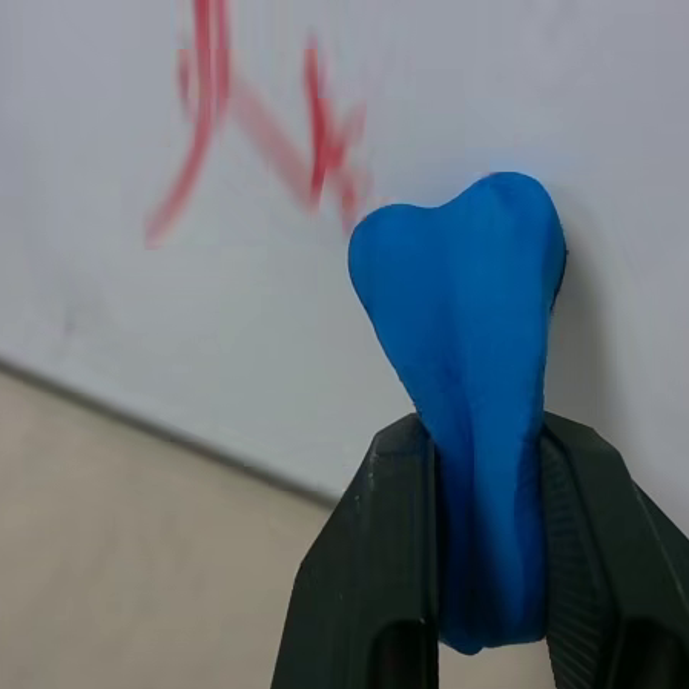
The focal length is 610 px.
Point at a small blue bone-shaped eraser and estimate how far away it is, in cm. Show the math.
Location: (454, 280)
Endpoints: (444, 204), (544, 603)
Size in the image = √((544 - 444)² + (603 - 204)²) = 411 px
Actual size ≈ 6.1 cm
Depth = focal length · actual size / size in the image = 610 · 6.1 / 411 = 9.1 cm
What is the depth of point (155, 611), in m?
0.15
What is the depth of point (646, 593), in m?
0.06
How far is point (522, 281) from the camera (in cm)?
8.9
